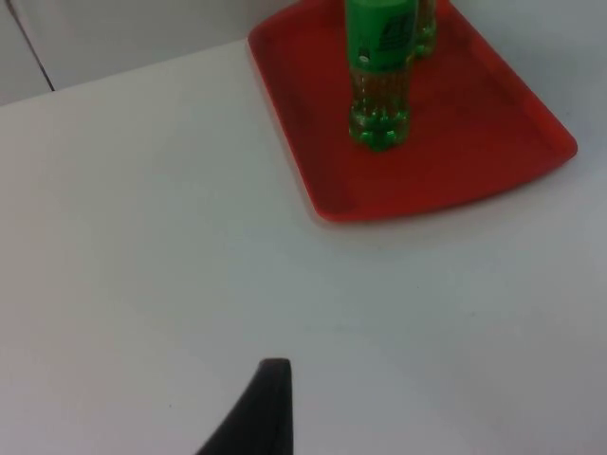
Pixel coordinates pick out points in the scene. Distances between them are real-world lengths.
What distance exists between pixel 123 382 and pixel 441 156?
0.354 metres

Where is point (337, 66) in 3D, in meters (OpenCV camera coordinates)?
(0.035, -0.201, 0.684)

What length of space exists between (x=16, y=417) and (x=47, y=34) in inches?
16.72

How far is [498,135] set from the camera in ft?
1.914

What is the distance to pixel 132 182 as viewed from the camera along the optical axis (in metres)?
0.593

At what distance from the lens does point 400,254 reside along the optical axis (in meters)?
0.504

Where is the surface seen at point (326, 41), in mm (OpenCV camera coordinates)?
(24, -243, 720)

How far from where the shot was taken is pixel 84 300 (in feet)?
1.651

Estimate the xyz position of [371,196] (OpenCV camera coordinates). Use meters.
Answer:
(0.060, -0.039, 0.546)

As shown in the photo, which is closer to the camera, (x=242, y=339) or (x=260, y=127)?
(x=242, y=339)

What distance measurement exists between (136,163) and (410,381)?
0.363 metres

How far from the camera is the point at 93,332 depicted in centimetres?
48.1

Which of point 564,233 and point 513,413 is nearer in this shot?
point 513,413

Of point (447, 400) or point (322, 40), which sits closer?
point (447, 400)

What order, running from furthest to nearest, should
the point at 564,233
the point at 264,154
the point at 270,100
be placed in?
1. the point at 270,100
2. the point at 264,154
3. the point at 564,233

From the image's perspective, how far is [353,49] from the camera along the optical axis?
507mm

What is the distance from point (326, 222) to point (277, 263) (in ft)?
0.206

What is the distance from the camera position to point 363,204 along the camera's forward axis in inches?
21.27

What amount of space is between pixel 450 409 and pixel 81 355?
0.288m

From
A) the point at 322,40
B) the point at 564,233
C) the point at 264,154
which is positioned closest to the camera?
the point at 564,233

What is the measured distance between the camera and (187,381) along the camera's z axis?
0.445m

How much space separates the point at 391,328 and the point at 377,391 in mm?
54

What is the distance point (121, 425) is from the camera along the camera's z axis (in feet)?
1.403
